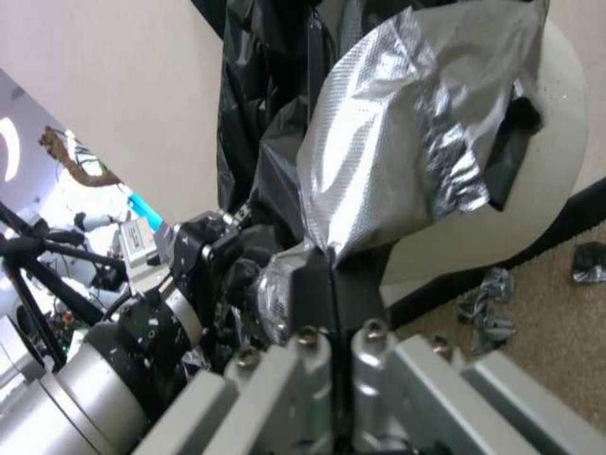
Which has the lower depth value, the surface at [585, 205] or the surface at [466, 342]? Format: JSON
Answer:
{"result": "surface at [585, 205]"}
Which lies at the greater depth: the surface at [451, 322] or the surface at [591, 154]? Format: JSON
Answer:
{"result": "surface at [451, 322]"}
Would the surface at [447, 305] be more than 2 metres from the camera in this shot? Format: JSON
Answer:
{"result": false}
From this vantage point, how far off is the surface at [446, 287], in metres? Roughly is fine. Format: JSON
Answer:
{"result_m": 0.64}
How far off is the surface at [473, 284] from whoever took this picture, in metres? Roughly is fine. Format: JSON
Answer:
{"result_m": 0.60}
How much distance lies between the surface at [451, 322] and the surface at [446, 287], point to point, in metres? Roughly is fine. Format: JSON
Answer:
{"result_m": 0.06}
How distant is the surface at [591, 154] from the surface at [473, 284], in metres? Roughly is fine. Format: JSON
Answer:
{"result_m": 0.25}
